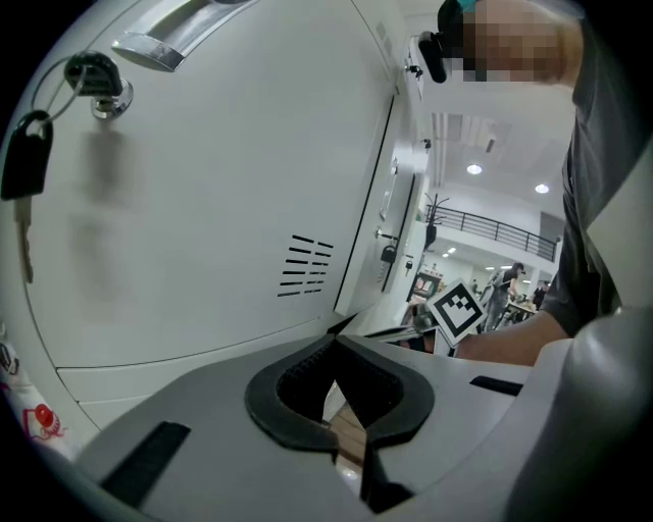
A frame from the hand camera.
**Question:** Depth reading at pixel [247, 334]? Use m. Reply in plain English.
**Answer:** The distance from the camera to pixel [247, 334] comes out to 0.118 m.

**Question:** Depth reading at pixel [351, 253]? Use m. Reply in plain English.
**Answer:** The distance from the camera to pixel [351, 253] comes out to 0.231 m.

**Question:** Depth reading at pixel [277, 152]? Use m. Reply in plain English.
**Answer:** The distance from the camera to pixel [277, 152] comes out to 0.093 m.

